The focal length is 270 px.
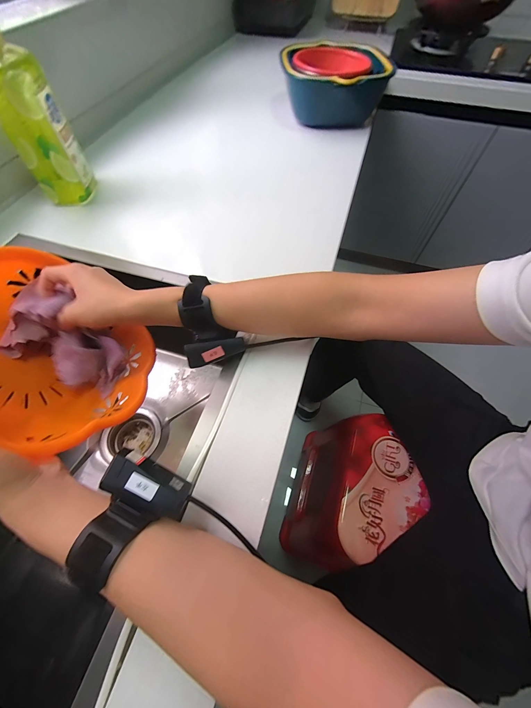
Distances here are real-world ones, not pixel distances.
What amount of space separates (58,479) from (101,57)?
130.5 cm

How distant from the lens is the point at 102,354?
1.174 ft

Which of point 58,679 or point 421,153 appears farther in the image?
point 421,153

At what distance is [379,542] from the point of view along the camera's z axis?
1.532ft

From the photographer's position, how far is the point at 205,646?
0.179 meters

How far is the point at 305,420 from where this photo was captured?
1.023 m

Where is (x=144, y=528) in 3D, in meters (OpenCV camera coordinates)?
(-0.097, 0.139, 0.219)

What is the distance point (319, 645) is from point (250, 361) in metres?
0.246

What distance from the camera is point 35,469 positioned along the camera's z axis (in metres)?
0.235

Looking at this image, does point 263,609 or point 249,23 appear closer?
point 263,609

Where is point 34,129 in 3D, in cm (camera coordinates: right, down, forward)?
(-33.4, -32.5, 39.6)

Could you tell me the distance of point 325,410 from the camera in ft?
3.358

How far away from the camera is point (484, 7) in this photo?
842 mm

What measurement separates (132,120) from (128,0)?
0.294m

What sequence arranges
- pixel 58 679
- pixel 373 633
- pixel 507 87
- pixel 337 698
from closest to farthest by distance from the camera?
pixel 337 698 → pixel 373 633 → pixel 58 679 → pixel 507 87

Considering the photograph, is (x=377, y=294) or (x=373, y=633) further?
(x=377, y=294)

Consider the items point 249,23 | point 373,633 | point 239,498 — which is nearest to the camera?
point 373,633

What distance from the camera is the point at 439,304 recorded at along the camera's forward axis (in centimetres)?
21.7

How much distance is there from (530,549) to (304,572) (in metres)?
0.616

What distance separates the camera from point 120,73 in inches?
37.15

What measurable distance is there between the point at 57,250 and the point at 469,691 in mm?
833

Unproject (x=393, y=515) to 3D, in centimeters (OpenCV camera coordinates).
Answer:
(22.9, 28.9, 48.9)

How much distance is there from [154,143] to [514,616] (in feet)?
4.957
